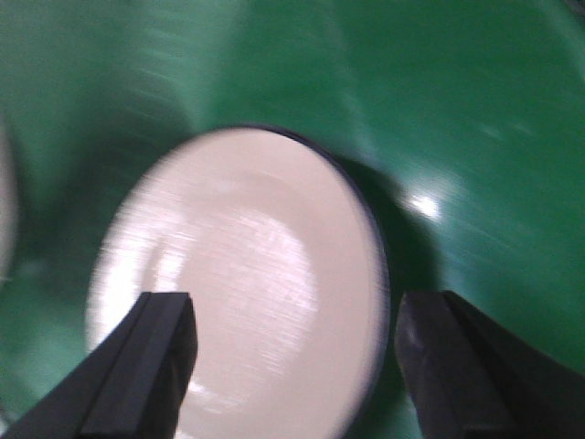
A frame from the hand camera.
> Give the depth of point (122, 297) relative to the camera.
About 32.6 centimetres.
> How far into the scene is point (491, 176), counting from the camera?
The camera is 24.4 centimetres from point (491, 176).
> Where along the depth axis is point (511, 407), counting from the camera?
The depth is 7.2 centimetres.
